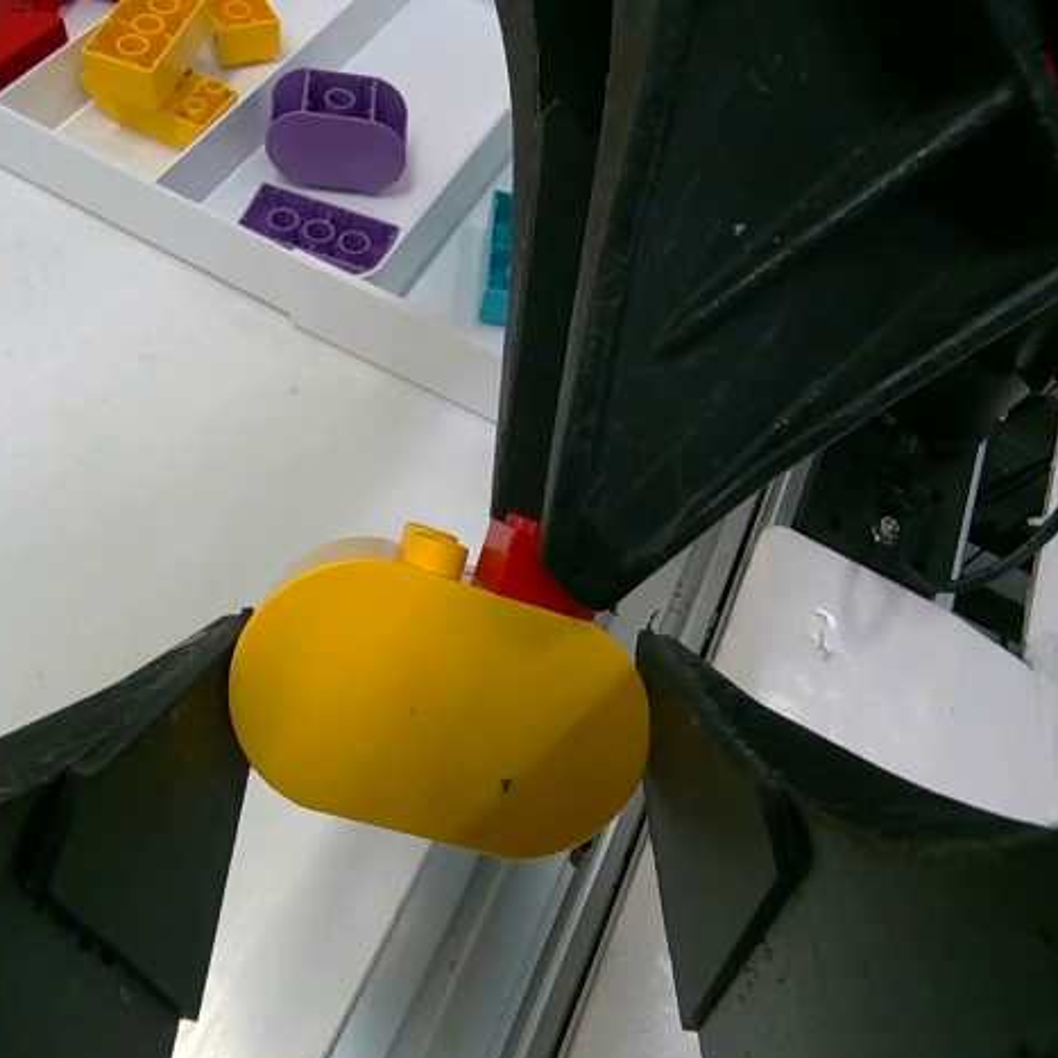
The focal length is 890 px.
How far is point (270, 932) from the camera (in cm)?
28.1
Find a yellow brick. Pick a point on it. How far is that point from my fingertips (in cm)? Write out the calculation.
Where the fingertips would meet: at (446, 651), depth ≈ 14.9 cm
Yellow brick: at (137, 55), depth ≈ 37.9 cm
Ahead = object depth - fingertip depth = 37.9 - 14.9 = 23.0 cm
Right of the fingertips ≈ -14.2 cm
Down from the fingertips ≈ -23.0 cm
Distance = sqrt(ahead^2 + right^2 + down^2) = sqrt(23.0^2 + (-14.2)^2 + (-23.0)^2) = 35.5 cm
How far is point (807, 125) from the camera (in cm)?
10.6
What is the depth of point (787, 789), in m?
0.081
